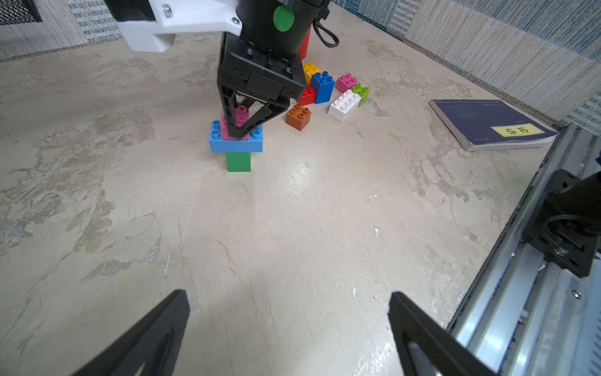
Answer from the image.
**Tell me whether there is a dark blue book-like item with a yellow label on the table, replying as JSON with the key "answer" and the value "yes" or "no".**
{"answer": "yes"}

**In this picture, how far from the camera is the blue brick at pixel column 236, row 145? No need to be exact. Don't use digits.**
Ten inches.

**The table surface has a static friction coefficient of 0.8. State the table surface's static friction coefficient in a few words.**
A coefficient of 0.8

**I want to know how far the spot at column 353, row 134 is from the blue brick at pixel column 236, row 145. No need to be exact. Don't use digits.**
Eight inches.

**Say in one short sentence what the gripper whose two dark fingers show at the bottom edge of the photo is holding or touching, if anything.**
It is not holding or touching anything.

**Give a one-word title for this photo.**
Stacking

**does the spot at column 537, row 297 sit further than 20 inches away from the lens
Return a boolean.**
False

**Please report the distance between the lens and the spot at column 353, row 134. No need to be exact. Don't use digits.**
Fourteen inches.

